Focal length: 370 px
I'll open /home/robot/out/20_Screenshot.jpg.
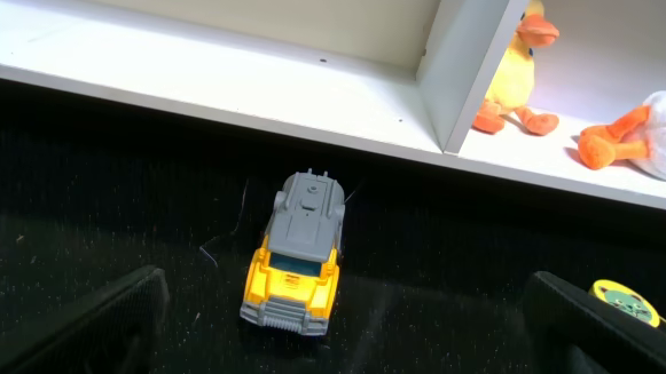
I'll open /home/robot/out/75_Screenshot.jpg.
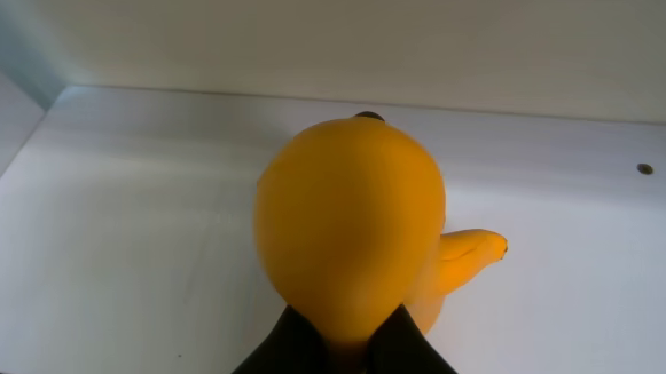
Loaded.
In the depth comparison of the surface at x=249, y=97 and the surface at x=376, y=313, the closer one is the surface at x=376, y=313.
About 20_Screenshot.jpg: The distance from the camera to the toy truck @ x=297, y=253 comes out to 0.223 m.
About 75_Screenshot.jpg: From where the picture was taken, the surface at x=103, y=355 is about 0.179 m away.
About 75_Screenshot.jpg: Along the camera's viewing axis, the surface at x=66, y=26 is 0.230 m out.
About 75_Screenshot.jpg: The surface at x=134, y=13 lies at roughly 0.214 m from the camera.
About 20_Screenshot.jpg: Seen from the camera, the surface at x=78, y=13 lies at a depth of 0.384 m.
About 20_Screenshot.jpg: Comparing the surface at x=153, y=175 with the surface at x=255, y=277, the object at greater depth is the surface at x=153, y=175.
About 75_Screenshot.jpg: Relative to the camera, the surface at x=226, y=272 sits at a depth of 0.196 m.
